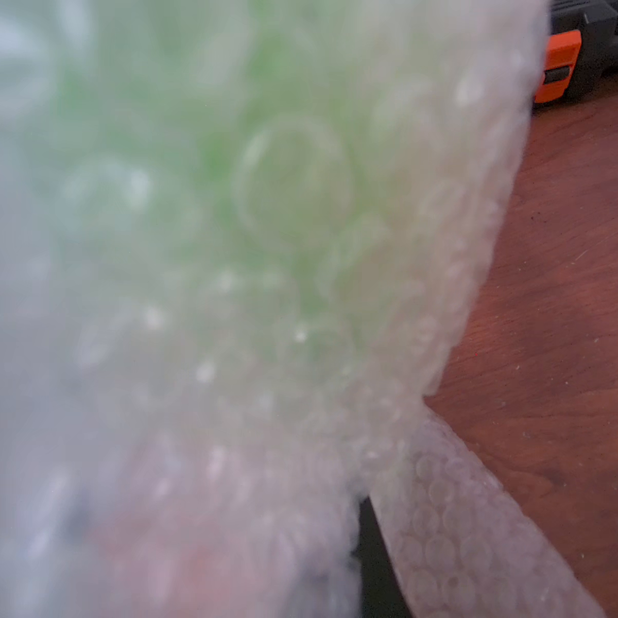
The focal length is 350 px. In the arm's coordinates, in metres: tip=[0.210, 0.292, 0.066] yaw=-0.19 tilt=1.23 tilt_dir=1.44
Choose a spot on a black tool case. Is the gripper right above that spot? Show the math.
Black tool case: at (607, 35)
Where the gripper would land: (366, 543)
Offset right in the image ≈ 0.230 m
Offset up in the image ≈ 0.345 m
Image right, in the arm's axes = (cos(yaw), sin(yaw)) = (cos(-0.19), sin(-0.19)) = (0.982, -0.189)
Image up, in the arm's axes = (-sin(yaw), cos(yaw)) = (0.189, 0.982)
Move = offset right × image right + offset up × image up = 0.230 × (0.982, -0.189) + 0.345 × (0.189, 0.982) = (0.291, 0.295) m
Target = tip + move = (0.210, 0.292) + (0.291, 0.295) = (0.501, 0.587) m
Length of the move = √(0.291² + 0.295²) = 0.414 m
Lined up (within 0.02 m)? 0.414 ≥ 0.02, so no
